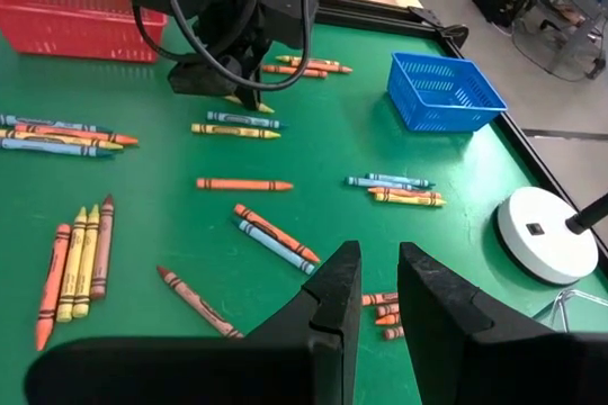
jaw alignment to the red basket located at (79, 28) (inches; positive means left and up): [11, 3]
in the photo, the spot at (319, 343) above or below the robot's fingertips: below
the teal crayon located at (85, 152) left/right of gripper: left
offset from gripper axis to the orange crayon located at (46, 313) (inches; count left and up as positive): [8, -4]
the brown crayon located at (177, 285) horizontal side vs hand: left
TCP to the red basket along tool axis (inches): 12
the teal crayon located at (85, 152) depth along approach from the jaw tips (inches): 9
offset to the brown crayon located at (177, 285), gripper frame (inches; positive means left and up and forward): [6, -4, 6]
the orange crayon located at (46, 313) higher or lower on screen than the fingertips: lower
